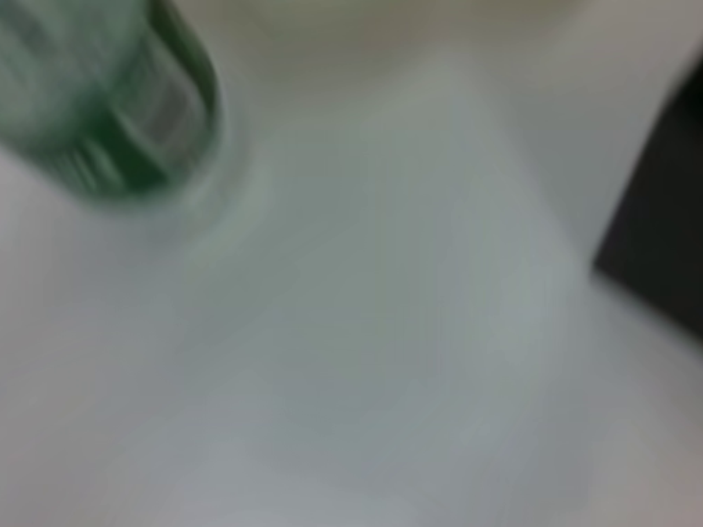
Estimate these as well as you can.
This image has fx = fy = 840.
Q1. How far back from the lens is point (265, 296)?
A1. 255 mm.

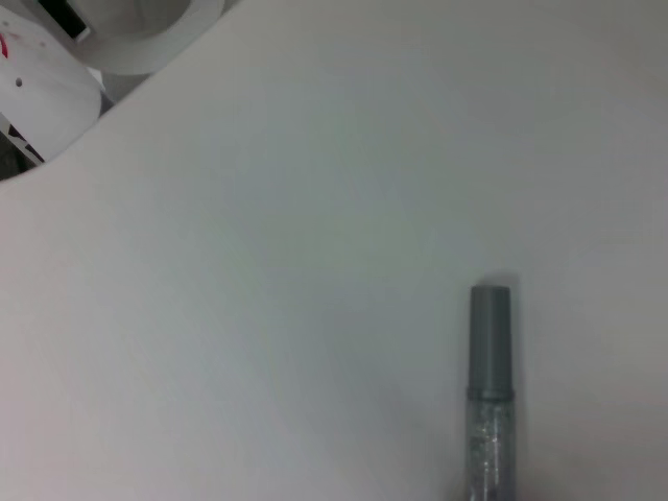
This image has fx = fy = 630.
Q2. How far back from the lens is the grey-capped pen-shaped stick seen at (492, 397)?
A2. 185 mm.

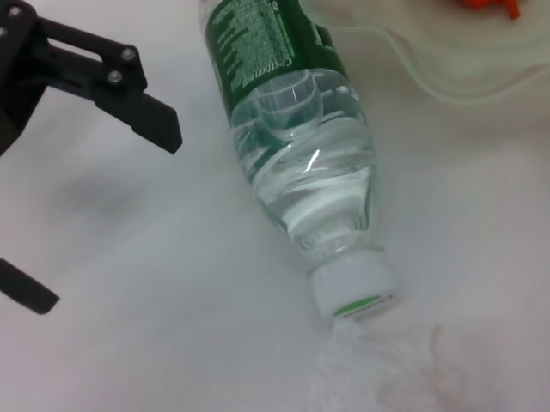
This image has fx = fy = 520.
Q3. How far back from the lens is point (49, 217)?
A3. 276 mm.

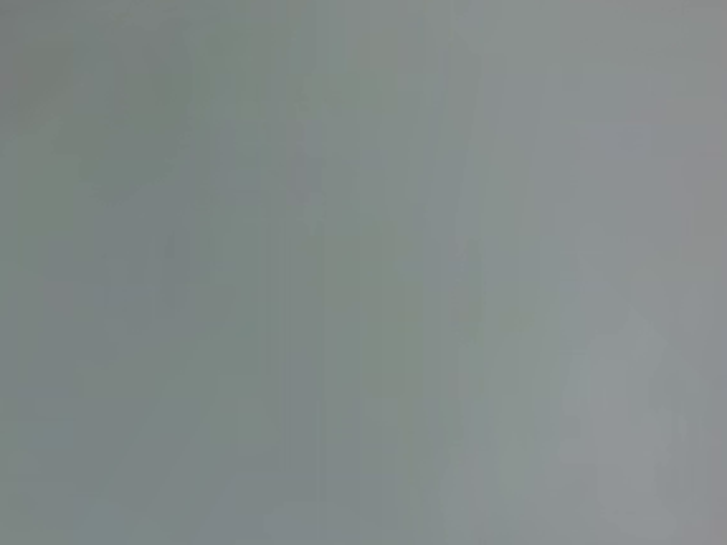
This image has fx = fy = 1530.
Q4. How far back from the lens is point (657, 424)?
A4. 217 mm.

